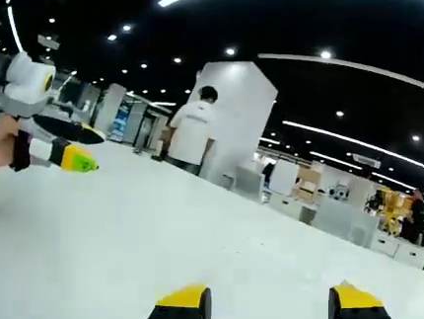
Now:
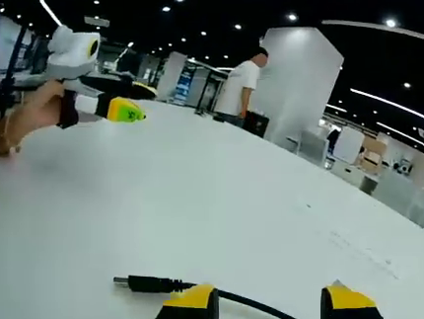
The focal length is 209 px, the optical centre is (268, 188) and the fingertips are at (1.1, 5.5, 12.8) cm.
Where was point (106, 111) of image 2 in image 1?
[61, 159]
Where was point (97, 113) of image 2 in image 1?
[50, 159]
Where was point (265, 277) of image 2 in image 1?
[227, 317]
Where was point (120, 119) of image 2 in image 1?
[74, 168]
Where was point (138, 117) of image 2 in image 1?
[92, 167]
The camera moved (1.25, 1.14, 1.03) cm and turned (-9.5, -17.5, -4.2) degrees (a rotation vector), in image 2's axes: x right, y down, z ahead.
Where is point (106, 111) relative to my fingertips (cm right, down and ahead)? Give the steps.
Same point in image 1: (61, 159)
Lens distortion: too large to triangulate
Estimated depth: about 18.1 cm
Right of the camera: about -19.3 cm
Down from the camera: about -9.2 cm
Offset = (right, down, depth) - fingertips = (-19.3, -9.2, 18.1) - (1.1, 5.5, 12.8) = (-20.4, -14.7, 5.3) cm
Between the fingers? no
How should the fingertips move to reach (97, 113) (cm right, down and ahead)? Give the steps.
Same point in image 1: (50, 159)
Lens distortion: too large to triangulate
Estimated depth: about 17.5 cm
Right of the camera: about -20.6 cm
Down from the camera: about -9.0 cm
Offset = (right, down, depth) - fingertips = (-20.6, -9.0, 17.5) - (1.1, 5.5, 12.8) = (-21.7, -14.5, 4.7) cm
Between the fingers? no
